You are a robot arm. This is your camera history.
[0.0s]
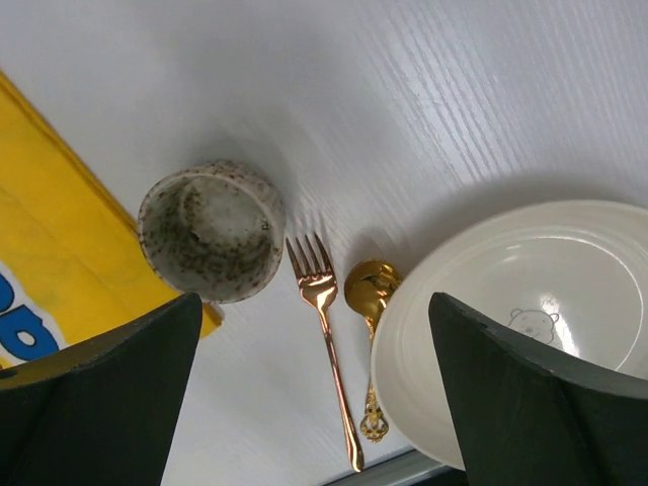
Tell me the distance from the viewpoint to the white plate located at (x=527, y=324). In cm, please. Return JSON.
{"answer_cm": 24.8}

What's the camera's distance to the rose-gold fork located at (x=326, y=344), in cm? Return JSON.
{"answer_cm": 25.7}

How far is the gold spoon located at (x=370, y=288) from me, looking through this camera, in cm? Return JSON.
{"answer_cm": 22.3}

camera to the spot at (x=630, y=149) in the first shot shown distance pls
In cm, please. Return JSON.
{"answer_cm": 20.1}

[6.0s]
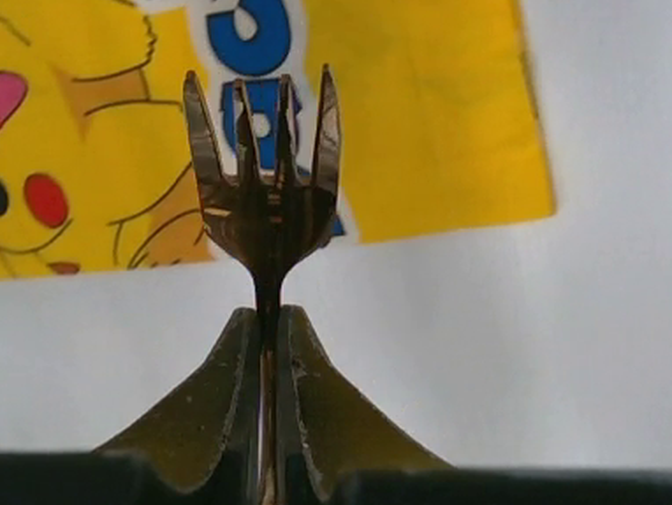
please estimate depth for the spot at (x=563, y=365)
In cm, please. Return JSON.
{"answer_cm": 33.2}

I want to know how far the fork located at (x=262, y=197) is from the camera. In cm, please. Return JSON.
{"answer_cm": 14.5}

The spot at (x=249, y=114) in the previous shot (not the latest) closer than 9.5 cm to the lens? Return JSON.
{"answer": false}

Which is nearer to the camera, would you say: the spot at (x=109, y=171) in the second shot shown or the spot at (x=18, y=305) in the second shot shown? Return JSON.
{"answer": "spot at (x=109, y=171) in the second shot shown"}

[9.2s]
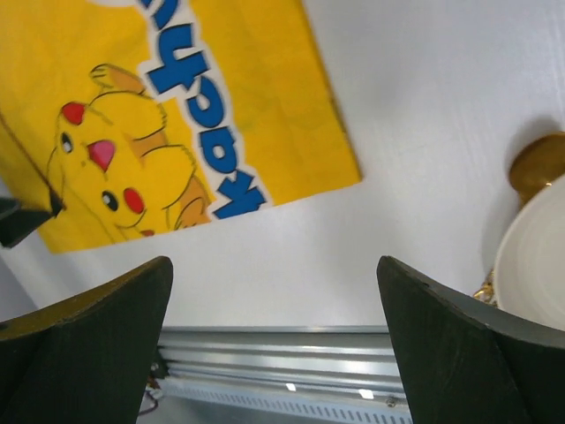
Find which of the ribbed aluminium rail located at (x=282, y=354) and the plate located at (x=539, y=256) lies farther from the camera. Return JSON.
{"answer": "ribbed aluminium rail"}

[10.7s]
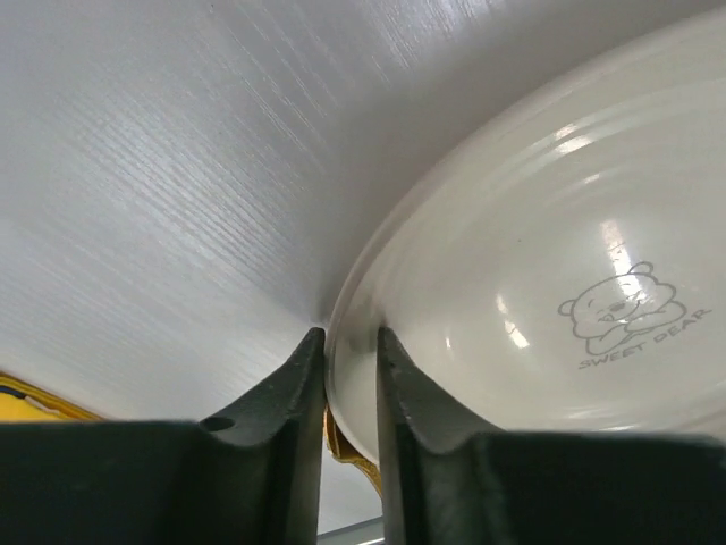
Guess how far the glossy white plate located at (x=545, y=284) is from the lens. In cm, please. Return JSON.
{"answer_cm": 13.5}

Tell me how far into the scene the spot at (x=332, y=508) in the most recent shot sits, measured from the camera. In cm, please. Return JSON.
{"answer_cm": 25.4}

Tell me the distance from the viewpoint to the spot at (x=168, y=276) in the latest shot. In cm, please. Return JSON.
{"answer_cm": 13.2}

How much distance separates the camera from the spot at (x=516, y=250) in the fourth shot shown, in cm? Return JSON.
{"answer_cm": 12.8}

